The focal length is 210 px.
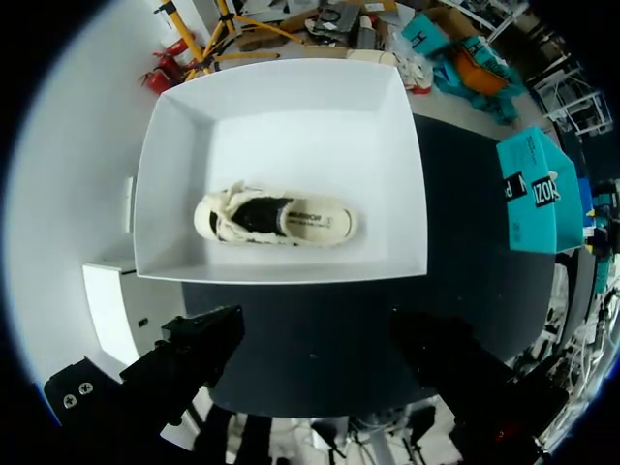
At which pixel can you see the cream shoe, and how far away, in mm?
(277, 218), 270 mm

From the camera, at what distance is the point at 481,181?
349mm

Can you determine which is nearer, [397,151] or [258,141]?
[397,151]

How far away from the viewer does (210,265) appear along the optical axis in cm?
32.7

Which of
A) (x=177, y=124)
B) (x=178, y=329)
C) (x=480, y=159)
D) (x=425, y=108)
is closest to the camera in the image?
(x=178, y=329)

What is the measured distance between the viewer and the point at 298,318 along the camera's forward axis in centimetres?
34.4

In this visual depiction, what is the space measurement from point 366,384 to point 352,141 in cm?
49.0

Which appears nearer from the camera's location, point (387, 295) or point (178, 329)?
point (178, 329)

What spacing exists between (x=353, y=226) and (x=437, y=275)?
20.6cm

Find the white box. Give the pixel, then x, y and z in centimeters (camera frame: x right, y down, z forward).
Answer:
(281, 97), at (-6.1, -24.9, 29.6)

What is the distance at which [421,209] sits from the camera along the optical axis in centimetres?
21.2

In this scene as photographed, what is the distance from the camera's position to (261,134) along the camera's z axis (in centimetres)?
34.0

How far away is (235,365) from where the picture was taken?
0.345m

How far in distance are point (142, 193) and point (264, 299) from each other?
27.2 centimetres

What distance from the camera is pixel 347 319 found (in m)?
0.346

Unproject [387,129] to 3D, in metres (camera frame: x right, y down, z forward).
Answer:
(0.119, -0.183, 0.295)

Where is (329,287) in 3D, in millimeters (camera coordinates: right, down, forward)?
(24, 84, 345)

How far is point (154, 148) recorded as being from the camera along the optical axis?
0.736 ft

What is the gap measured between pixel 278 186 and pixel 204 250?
0.180m
